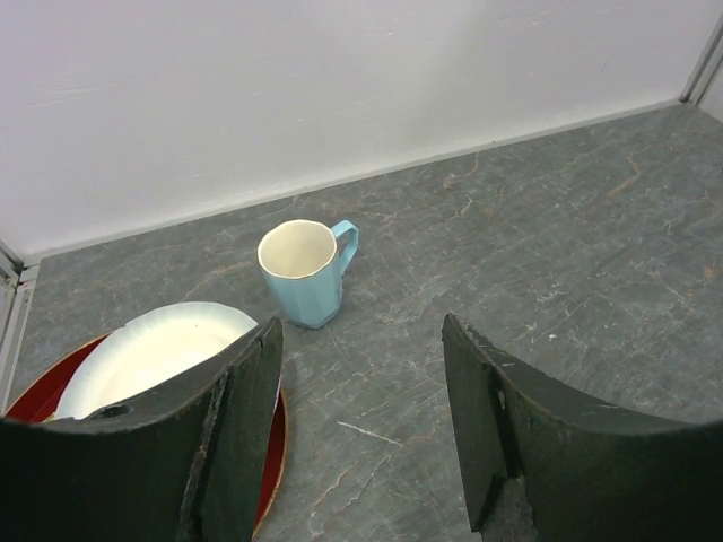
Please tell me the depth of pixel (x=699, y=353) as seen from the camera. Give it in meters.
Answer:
0.471 meters
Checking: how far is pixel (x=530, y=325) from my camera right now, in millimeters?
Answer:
508 millimeters
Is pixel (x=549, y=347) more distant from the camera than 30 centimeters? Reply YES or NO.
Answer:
YES
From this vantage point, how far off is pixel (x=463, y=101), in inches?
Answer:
27.3 inches
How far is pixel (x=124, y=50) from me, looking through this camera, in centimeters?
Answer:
51.0 centimeters
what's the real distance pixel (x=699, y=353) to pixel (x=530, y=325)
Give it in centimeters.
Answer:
17.7 centimeters
